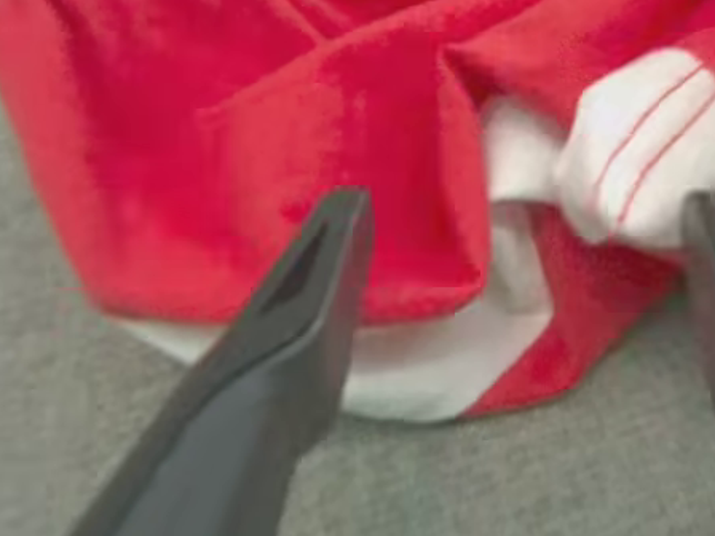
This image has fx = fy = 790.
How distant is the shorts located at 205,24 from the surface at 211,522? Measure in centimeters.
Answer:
8.7
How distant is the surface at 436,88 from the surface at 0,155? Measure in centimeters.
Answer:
10.4
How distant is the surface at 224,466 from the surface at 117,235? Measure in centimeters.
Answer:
5.5
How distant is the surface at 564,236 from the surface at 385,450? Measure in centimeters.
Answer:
4.6
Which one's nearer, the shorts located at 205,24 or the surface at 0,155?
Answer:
shorts located at 205,24
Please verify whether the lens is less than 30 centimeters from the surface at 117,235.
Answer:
yes
